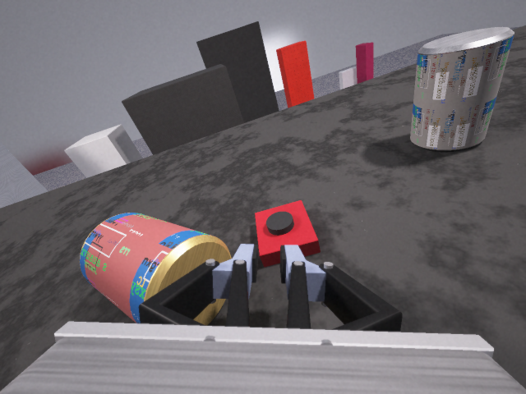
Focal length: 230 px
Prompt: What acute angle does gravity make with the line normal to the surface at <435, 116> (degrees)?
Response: 90°.

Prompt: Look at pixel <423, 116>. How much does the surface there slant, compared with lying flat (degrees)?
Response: 90°.

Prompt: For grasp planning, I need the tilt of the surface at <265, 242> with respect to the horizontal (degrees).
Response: 0°.

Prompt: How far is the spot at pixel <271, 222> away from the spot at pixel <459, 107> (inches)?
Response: 8.9 inches.

